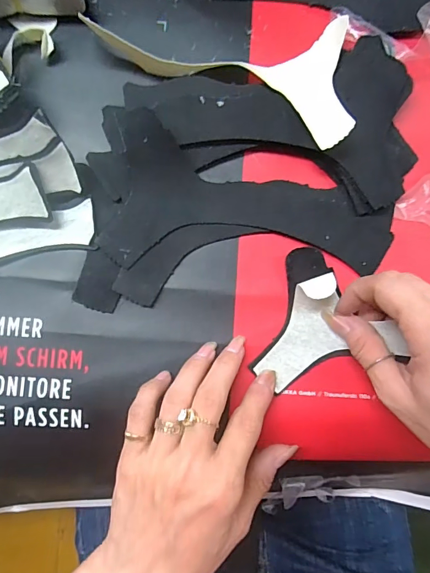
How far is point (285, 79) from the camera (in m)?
0.244
